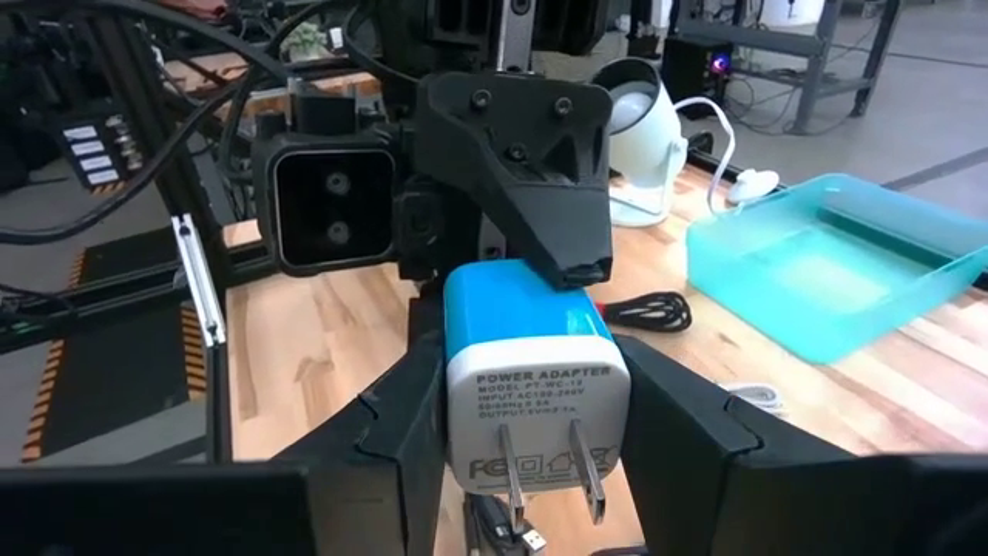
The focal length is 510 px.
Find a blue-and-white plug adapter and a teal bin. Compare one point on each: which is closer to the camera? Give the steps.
Blue-and-white plug adapter: at (536, 371), depth ≈ 7.8 cm
Teal bin: at (828, 261), depth ≈ 57.6 cm
Depths: 7.8 < 57.6
Closer to the camera: blue-and-white plug adapter
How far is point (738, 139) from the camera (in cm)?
310.2
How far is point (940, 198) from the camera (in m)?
2.331
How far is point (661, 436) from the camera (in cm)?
7.8
